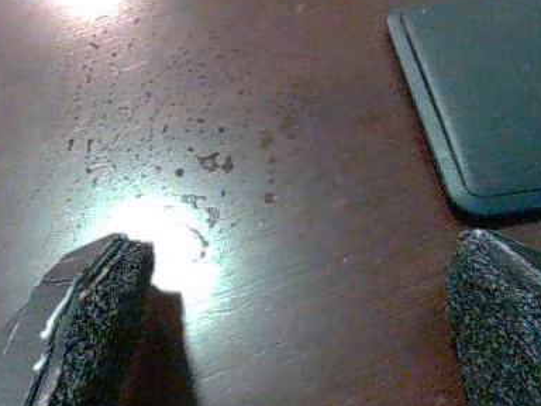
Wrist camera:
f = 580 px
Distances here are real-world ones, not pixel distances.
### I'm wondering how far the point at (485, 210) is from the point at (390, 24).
5.7 centimeters.

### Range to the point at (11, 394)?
6.7 centimeters.

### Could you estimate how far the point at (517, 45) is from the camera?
14.4 centimeters.

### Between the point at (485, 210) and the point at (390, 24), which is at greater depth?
The point at (390, 24).

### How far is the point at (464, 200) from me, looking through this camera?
12.6 centimeters.

